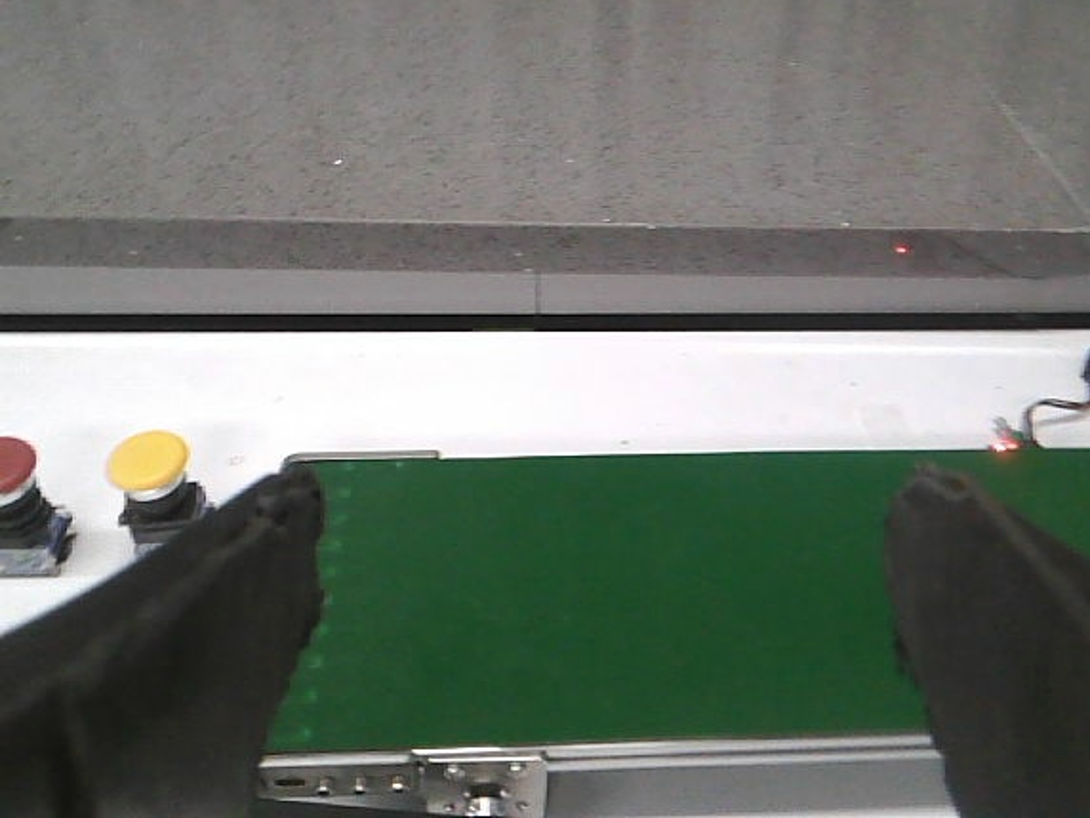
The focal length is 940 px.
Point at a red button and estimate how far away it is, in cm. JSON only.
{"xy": [20, 456], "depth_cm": 46.8}
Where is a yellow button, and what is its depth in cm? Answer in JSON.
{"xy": [149, 460], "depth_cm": 47.1}
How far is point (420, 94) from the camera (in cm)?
73.3
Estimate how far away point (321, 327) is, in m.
0.663
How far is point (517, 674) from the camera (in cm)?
40.1
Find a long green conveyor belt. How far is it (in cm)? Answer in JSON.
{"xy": [578, 597], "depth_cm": 43.1}
